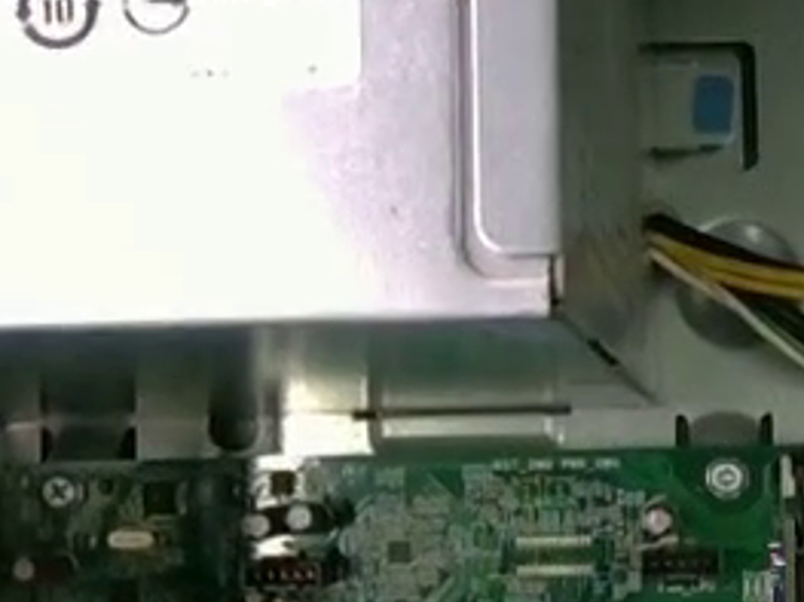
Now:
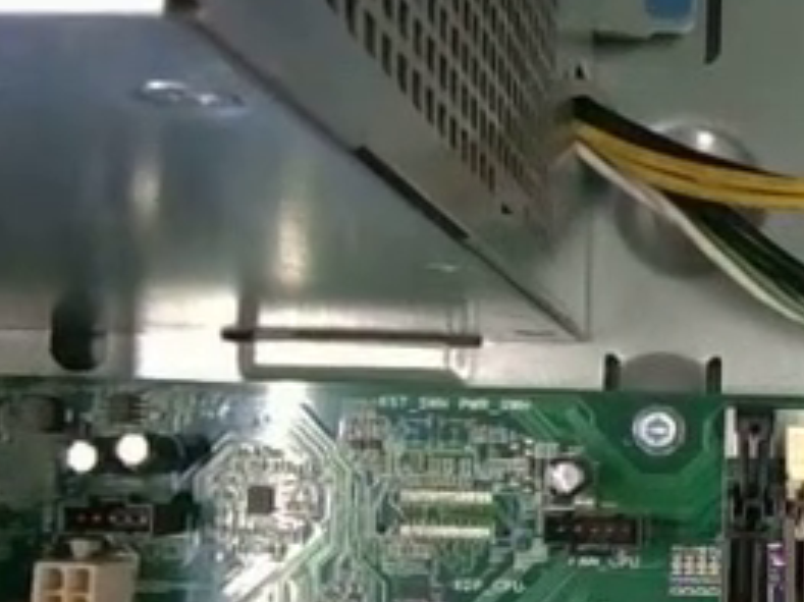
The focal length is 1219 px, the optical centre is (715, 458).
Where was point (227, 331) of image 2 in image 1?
[357, 412]
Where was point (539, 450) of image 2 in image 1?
[629, 499]
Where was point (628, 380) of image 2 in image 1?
[696, 436]
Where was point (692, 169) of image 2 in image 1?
[750, 269]
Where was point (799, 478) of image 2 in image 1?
out of view
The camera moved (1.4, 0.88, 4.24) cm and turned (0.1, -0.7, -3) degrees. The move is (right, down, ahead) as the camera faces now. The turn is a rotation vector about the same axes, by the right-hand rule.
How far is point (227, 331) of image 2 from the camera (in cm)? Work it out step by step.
Same point in image 1: (357, 412)
Lens distortion: small
Corrected for the turn = (357, 412) rotated by (-0.1, 0.7, 3) degrees = (376, 396)
Parallax in x = 376 - 227 = 149 px
Pixels from centre = 376 - 715 = -339 px
Depth = (focal length × move right - pixels from centre × move ahead) / parallax = (1219 × 1.4 - (-339) × 4.24) / 149 = (1706.6 - (-1437.36)) / 149 = 3143.96 / 149 = 21.1 cm
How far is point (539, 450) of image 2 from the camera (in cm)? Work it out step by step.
Same point in image 1: (629, 499)
Lens distortion: small
Corrected for the turn = (629, 499) rotated by (-0.1, 0.7, 3) degrees = (642, 497)
Parallax in x = 642 - 539 = 103 px
Pixels from centre = 642 - 715 = -73 px
Depth = (focal length × move right - pixels from centre × move ahead) / parallax = (1219 × 1.4 - (-73) × 4.24) / 103 = (1706.6 - (-309.52)) / 103 = 2016.12 / 103 = 19.6 cm
